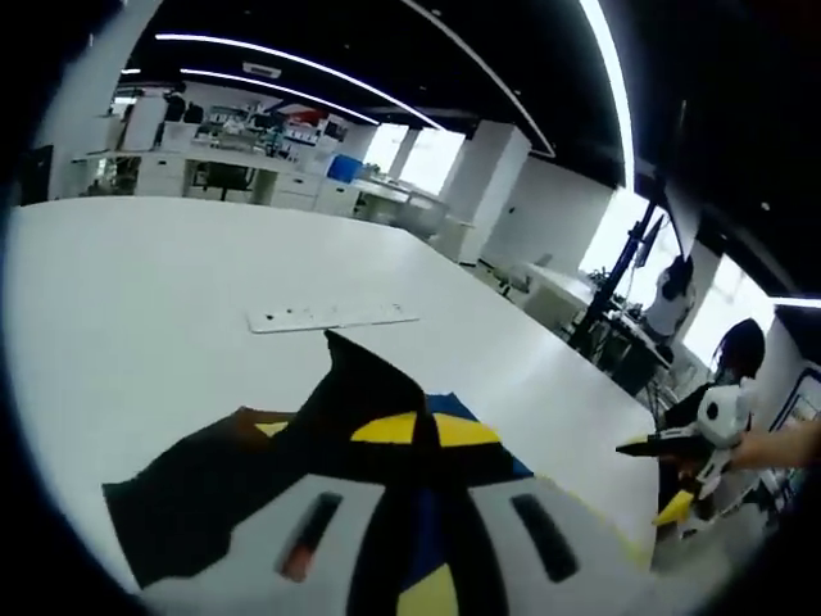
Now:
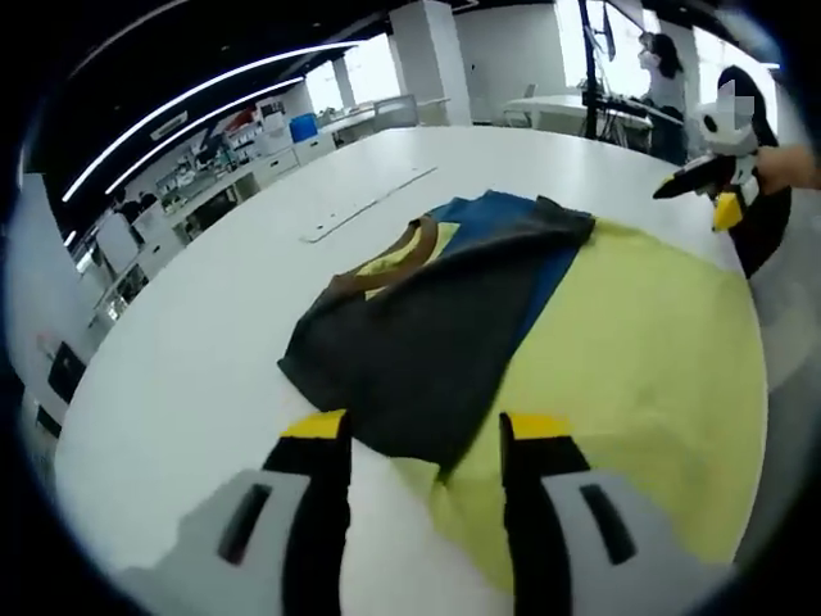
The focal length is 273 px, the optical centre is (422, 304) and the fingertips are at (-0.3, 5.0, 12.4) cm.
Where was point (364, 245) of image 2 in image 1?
[293, 383]
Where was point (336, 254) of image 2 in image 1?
[262, 371]
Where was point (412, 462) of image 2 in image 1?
out of view
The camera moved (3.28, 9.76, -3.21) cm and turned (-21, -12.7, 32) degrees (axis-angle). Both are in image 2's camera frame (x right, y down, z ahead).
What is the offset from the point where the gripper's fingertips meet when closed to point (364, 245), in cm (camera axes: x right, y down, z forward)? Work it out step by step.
Match in image 1: (293, 383)
Lens distortion: too large to triangulate
Estimated depth ≈ 32.2 cm
Right of the camera ≈ -7.0 cm
Down from the camera ≈ -7.1 cm
From the fingertips = (right, down, depth) − fingertips = (-7.0, -7.1, 32.2) − (-0.3, 5.0, 12.4) = (-6.7, -12.1, 19.8) cm
Between the fingers? no
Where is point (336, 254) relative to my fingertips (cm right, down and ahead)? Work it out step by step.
Match in image 1: (262, 371)
Lens distortion: too large to triangulate
Estimated depth ≈ 32.0 cm
Right of the camera ≈ -10.6 cm
Down from the camera ≈ -6.1 cm
From the fingertips = (right, down, depth) − fingertips = (-10.6, -6.1, 32.0) − (-0.3, 5.0, 12.4) = (-10.3, -11.1, 19.6) cm
Between the fingers? no
